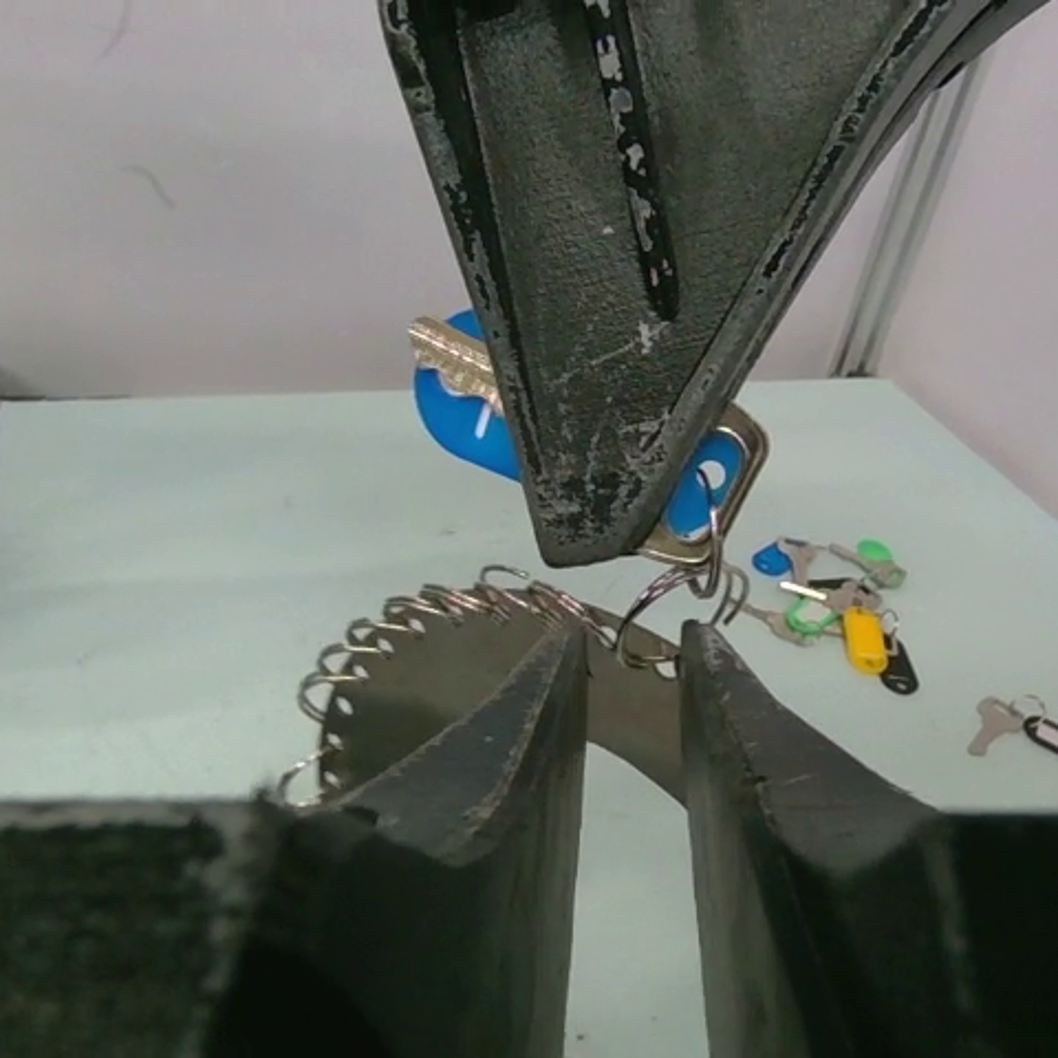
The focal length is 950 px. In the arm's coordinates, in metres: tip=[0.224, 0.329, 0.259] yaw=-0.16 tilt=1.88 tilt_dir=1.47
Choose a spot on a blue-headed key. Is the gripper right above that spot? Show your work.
Blue-headed key: pixel (455, 391)
Going straight down, the gripper lands at: (632, 641)
Gap right in the image ≈ -0.032 m
Gap up in the image ≈ 0.006 m
Image right, in the arm's axes = (cos(yaw), sin(yaw)) = (cos(-0.16), sin(-0.16)) = (0.987, -0.159)
Image up, in the arm's axes = (-sin(yaw), cos(yaw)) = (0.159, 0.987)
Move = gap right × image right + gap up × image up = -0.032 × (0.987, -0.159) + 0.006 × (0.159, 0.987) = (-0.031, 0.011) m
New position = tip + move = (0.224, 0.329) + (-0.031, 0.011) = (0.193, 0.340) m
Distance to move = √((-0.031)² + 0.011²) = 0.033 m
Lined up (within 0.02 m)? 0.033 ≥ 0.02, so no
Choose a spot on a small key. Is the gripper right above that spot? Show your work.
Small key: pixel (1001, 717)
Going straight down, the gripper lands at: (632, 641)
Gap right in the image ≈ 0.253 m
Gap up in the image ≈ 0.276 m (measured parallel to the ground, though from here the point appears below the landing spot)
Image right, in the arm's axes = (cos(yaw), sin(yaw)) = (cos(-0.16), sin(-0.16)) = (0.987, -0.159)
Image up, in the arm's axes = (-sin(yaw), cos(yaw)) = (0.159, 0.987)
Move = gap right × image right + gap up × image up = 0.253 × (0.987, -0.159) + 0.276 × (0.159, 0.987) = (0.294, 0.232) m
New position = tip + move = (0.224, 0.329) + (0.294, 0.232) = (0.518, 0.561) m
Distance to move = √(0.294² + 0.232²) = 0.375 m
Lined up (within 0.02 m)? 0.375 ≥ 0.02, so no
